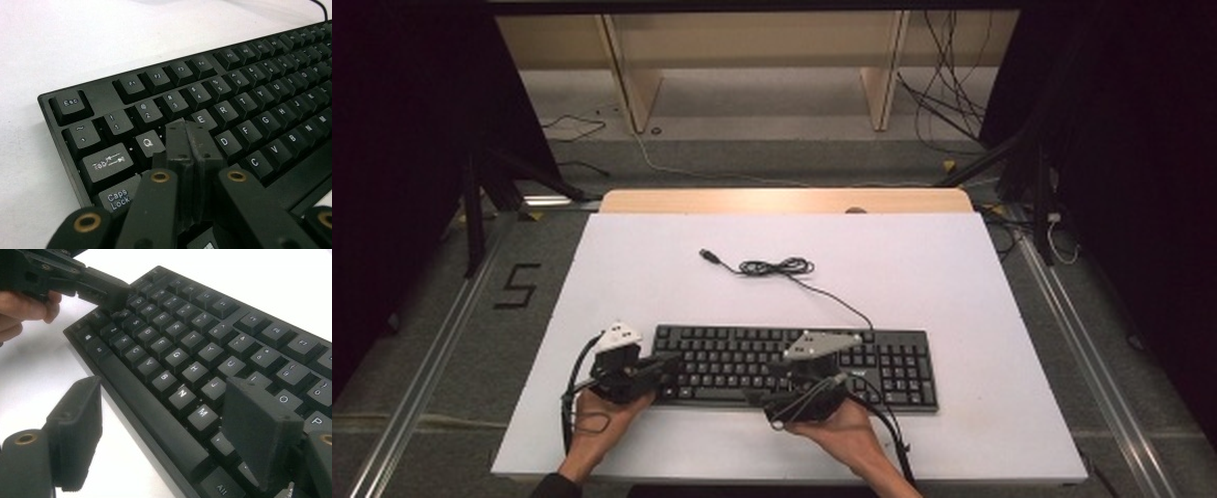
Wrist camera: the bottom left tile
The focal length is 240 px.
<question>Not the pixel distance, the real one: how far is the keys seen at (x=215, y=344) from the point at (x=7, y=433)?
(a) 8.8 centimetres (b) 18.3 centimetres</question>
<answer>(b)</answer>
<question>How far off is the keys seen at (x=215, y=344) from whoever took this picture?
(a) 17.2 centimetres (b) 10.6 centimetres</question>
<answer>(a)</answer>
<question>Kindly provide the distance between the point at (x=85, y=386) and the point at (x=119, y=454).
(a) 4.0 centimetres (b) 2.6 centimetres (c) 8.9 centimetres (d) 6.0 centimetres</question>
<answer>(c)</answer>
